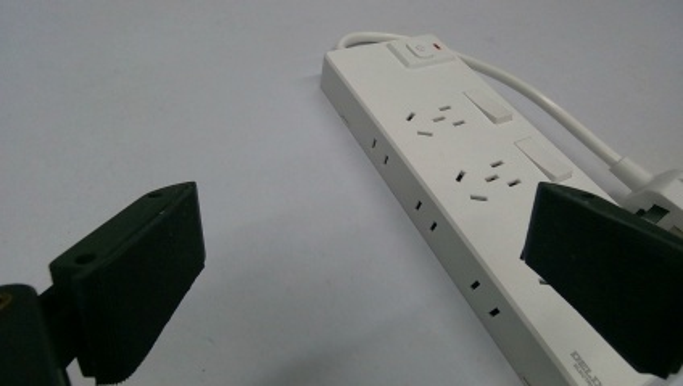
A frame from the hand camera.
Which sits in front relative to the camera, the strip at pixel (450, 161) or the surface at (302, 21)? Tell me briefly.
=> That's the strip at pixel (450, 161).
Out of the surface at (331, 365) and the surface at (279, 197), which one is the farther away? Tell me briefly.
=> It's the surface at (279, 197).
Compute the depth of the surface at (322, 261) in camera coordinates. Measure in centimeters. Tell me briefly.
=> Estimated at 16.0 centimeters.
